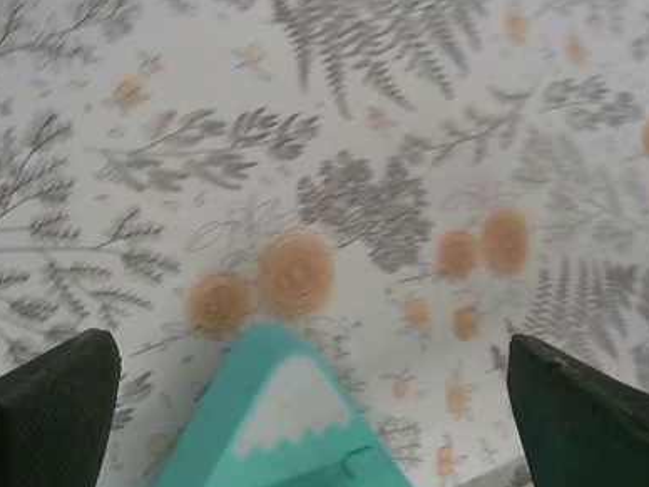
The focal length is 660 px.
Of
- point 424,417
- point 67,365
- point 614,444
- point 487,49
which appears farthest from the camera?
point 487,49

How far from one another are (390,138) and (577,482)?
257 mm

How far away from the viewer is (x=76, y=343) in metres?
0.130

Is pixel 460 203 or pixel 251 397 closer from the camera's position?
pixel 251 397

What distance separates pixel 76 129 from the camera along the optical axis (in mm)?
257

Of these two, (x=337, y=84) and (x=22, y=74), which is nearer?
(x=22, y=74)

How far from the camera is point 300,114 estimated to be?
315 mm

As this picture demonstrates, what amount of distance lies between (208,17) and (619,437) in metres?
0.252

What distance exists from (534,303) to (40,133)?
0.979 ft

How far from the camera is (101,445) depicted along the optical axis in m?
0.135

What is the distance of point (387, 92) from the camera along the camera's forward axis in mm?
345

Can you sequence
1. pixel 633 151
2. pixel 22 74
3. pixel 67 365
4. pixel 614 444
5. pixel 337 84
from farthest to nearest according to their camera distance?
1. pixel 633 151
2. pixel 337 84
3. pixel 22 74
4. pixel 67 365
5. pixel 614 444

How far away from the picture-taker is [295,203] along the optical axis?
1.029 ft

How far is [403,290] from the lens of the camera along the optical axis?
35.0 centimetres

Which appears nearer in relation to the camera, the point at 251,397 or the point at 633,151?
the point at 251,397

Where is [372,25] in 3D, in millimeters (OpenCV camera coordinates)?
(24, -112, 340)

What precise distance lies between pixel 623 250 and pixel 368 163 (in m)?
0.228

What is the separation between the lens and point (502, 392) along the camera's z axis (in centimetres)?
39.3

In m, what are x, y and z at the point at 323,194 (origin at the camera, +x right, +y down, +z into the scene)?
(-0.001, -0.024, 0.322)

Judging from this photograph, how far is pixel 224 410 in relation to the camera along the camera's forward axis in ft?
0.830

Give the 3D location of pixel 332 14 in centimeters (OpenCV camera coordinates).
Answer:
(0.4, -11.3, 32.6)

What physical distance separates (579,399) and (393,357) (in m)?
0.242

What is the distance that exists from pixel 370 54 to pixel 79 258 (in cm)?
17.9
